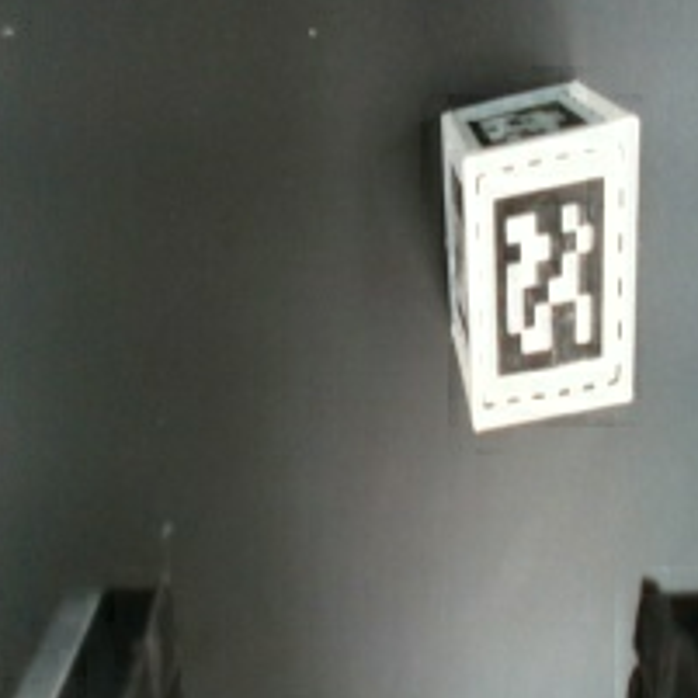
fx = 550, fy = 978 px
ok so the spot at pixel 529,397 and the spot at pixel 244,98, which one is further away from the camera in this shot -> The spot at pixel 244,98.
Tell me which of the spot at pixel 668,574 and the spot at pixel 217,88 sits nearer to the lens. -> The spot at pixel 217,88.
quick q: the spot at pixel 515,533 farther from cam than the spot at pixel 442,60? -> Yes.
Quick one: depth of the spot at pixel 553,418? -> 13.9 cm.
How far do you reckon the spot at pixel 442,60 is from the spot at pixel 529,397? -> 4.7 cm.
